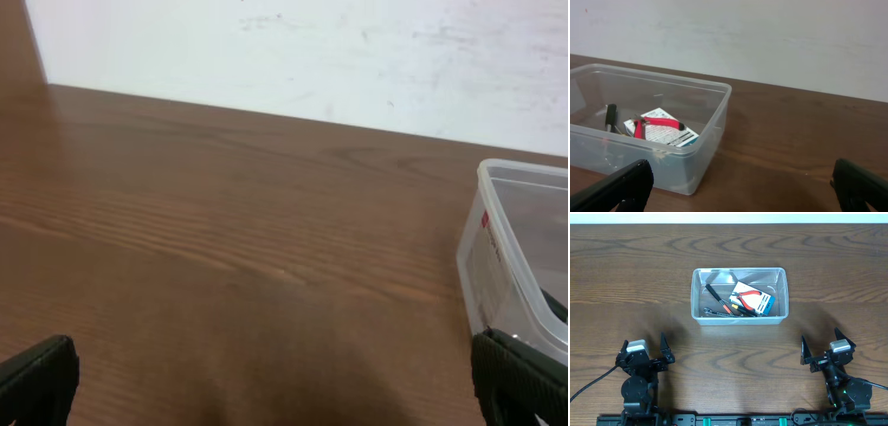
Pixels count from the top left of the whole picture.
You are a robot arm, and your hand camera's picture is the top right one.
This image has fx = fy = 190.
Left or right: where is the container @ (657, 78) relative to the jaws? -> left
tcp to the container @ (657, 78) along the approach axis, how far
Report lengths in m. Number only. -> 0.297
